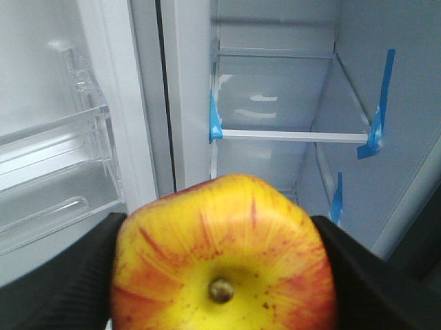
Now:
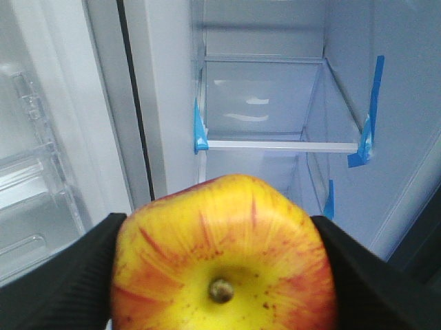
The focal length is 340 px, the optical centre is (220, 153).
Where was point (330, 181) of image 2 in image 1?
[339, 173]
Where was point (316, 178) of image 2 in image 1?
[325, 171]
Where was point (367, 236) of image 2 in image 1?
[375, 224]
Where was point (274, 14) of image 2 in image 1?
[287, 10]
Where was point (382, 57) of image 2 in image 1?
[393, 50]
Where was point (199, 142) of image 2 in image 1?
[214, 131]
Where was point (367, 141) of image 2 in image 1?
[377, 132]
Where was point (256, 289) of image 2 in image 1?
moved
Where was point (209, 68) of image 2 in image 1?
[222, 62]
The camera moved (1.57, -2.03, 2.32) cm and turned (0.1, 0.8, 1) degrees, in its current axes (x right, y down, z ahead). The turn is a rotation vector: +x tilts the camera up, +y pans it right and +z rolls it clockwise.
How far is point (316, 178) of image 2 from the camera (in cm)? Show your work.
In image 1: (325, 171)
Lens distortion: small
With the camera's turn undone = (325, 171) rotated by (-0.1, -0.8, -1) degrees = (320, 170)
Parallax in y = 170 - 178 = -8 px, too small to triangulate
Depth by eye ~ 84.6 cm
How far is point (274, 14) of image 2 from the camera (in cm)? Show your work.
In image 1: (287, 10)
Lens distortion: small
With the camera's turn undone = (287, 10) rotated by (-0.1, -0.8, -1) degrees = (280, 10)
Parallax in x = 280 - 274 = 6 px, too small to triangulate
Depth by eye ~ 77.8 cm
